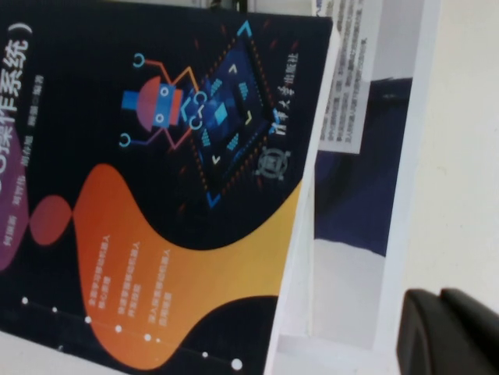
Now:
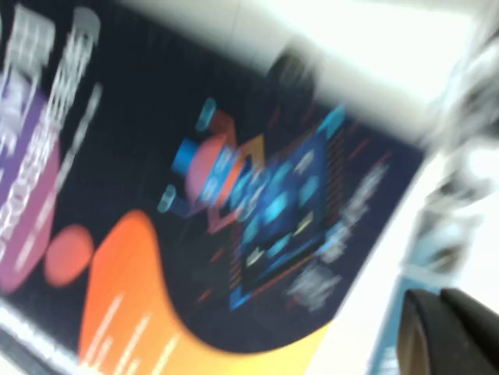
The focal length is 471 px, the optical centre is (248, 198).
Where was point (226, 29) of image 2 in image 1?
out of view
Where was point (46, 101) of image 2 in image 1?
out of view
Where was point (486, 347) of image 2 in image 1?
on the gripper
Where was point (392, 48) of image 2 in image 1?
out of view
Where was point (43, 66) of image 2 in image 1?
out of view
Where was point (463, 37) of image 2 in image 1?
out of view
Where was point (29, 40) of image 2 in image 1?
out of view
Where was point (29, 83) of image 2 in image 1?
out of view
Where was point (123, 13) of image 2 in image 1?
out of view
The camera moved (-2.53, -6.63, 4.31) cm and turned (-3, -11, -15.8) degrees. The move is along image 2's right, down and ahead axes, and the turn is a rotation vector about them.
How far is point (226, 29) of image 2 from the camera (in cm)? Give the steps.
In image 1: out of view, so can't triangulate
Depth by eye ≈ 23.0 cm
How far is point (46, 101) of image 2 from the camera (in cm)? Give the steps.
In image 1: out of view, so can't triangulate
Depth by eye ≈ 28.1 cm
